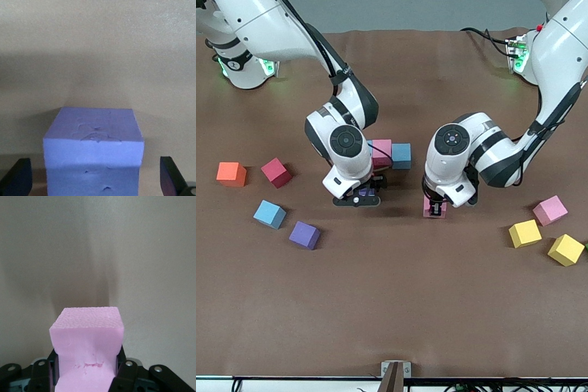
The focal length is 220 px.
how far from the purple cube seen at (x=93, y=163) are the gripper tips right now
Answer in mm. Format: JSON
Answer:
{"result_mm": 41}
